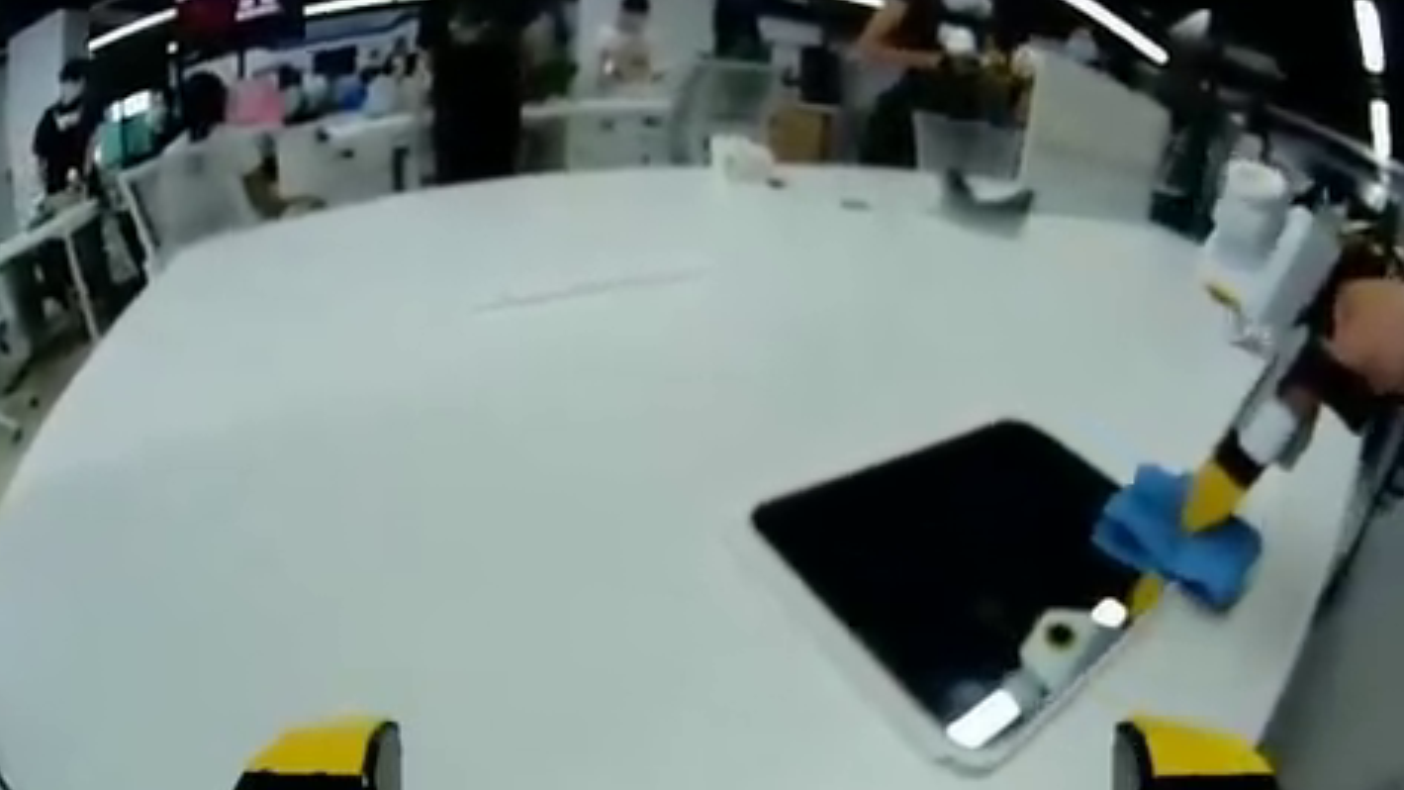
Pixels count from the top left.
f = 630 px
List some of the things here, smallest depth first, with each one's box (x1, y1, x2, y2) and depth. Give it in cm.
1. black tablet: [754, 422, 1137, 748], 28.8 cm
2. white chair: [671, 59, 784, 166], 251.6 cm
3. black monitor: [312, 45, 359, 80], 288.6 cm
4. black monitor: [798, 42, 843, 107], 370.5 cm

